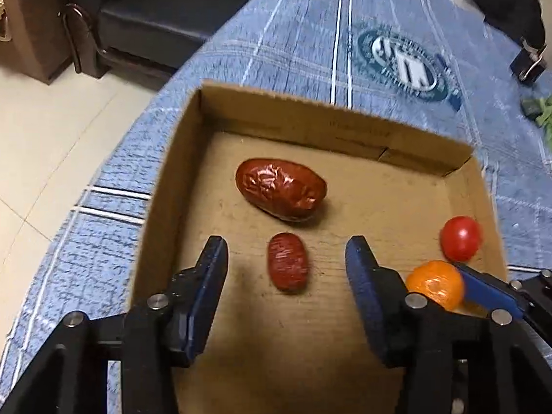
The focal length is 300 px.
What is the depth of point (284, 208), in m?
0.148
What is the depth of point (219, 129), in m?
0.183
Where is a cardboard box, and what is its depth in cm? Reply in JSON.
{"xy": [328, 125], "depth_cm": 18.0}
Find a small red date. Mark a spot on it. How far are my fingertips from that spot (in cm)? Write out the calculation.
Where the fingertips would meet: pixel (287, 242), depth ≈ 13.1 cm
Small red date: pixel (288, 268), depth ≈ 13.3 cm
Ahead = object depth - fingertip depth = 13.3 - 13.1 = 0.2 cm
Right of the fingertips ≈ 0.1 cm
Down from the fingertips ≈ 1.3 cm
Total distance = sqrt(ahead^2 + right^2 + down^2) = sqrt(0.2^2 + 0.1^2 + 1.3^2) = 1.3 cm
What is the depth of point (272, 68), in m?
0.235
